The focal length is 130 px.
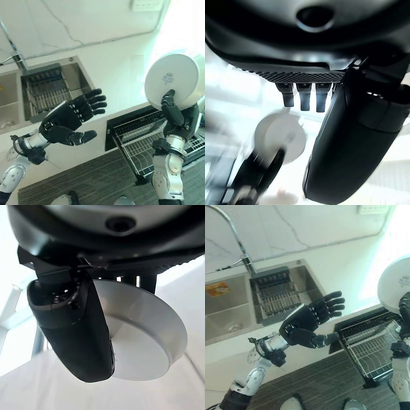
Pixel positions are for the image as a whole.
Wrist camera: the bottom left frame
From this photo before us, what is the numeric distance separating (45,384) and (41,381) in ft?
0.17

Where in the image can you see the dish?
[146,346]

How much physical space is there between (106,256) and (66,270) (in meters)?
0.02

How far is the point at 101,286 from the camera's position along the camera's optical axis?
126mm

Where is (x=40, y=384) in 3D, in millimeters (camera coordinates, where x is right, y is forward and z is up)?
(-385, 821, -479)

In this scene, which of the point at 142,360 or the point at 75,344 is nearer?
the point at 75,344

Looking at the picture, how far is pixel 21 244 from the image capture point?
53mm

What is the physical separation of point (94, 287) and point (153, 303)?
0.07m

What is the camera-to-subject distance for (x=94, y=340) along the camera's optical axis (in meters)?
0.07

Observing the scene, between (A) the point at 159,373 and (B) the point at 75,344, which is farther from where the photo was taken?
(A) the point at 159,373

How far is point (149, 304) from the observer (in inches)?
4.73

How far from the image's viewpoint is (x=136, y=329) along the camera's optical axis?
4.60 inches

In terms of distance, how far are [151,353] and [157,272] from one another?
88mm

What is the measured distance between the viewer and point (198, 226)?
1.63 inches

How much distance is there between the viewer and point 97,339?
0.07 m

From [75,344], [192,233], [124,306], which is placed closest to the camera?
[192,233]

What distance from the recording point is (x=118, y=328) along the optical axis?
4.76 inches

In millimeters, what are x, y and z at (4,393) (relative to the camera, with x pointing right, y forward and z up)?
(-648, 880, -574)
